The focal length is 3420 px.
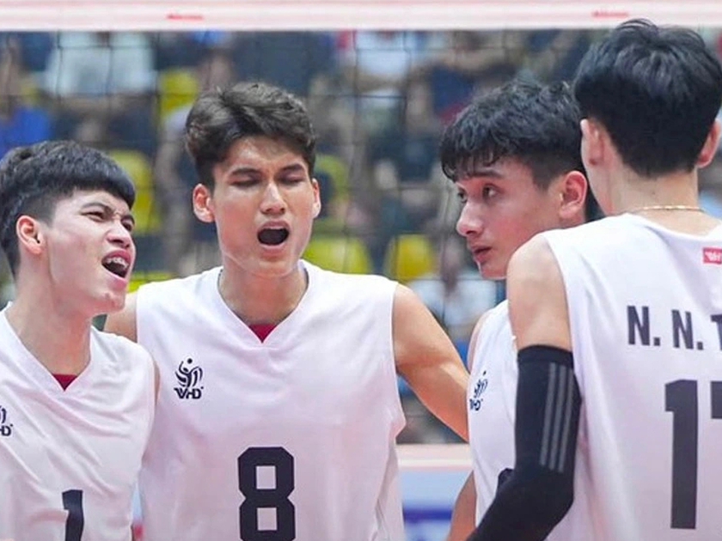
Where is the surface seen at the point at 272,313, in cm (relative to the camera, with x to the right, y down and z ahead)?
(-18, 9, 702)

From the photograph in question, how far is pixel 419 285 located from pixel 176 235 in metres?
0.69

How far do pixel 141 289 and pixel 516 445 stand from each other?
2559 millimetres

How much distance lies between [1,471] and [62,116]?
3.27m

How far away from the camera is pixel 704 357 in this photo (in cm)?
480

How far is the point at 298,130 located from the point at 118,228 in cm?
41

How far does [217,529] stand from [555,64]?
300 cm

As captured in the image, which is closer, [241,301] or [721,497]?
[721,497]

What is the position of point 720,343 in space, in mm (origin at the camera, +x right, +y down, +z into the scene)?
(509, 103, 4831)

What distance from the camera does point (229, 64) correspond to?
9552 mm

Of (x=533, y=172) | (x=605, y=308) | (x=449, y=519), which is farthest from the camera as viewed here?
(x=449, y=519)

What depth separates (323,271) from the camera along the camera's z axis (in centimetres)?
722

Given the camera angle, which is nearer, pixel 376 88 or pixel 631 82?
pixel 631 82

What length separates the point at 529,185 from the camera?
617cm

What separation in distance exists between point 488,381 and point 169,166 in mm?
3848

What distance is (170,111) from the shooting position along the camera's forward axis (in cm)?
965

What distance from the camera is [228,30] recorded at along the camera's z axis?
9036 millimetres

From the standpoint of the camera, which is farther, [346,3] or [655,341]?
[346,3]

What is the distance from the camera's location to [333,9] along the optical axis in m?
8.99

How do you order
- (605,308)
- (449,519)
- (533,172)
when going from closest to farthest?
(605,308)
(533,172)
(449,519)

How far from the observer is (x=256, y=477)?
678 cm

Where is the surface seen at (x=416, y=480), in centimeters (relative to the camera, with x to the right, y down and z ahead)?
(14, 54, 879)

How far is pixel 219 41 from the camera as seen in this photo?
31.3ft
